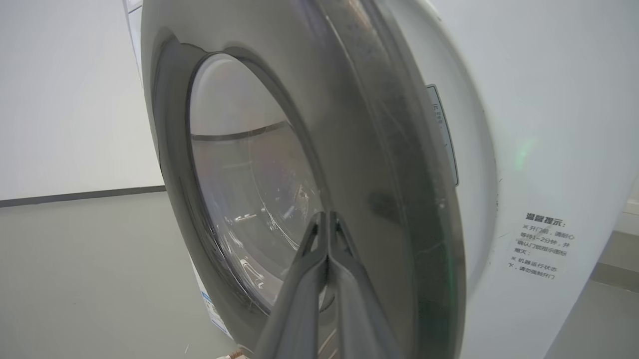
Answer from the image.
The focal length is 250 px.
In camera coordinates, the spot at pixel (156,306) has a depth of 691mm.
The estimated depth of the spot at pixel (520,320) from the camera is 167mm.
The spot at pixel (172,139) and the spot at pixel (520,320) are 401mm apart.
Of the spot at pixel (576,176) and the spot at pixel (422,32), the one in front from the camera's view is the spot at pixel (576,176).
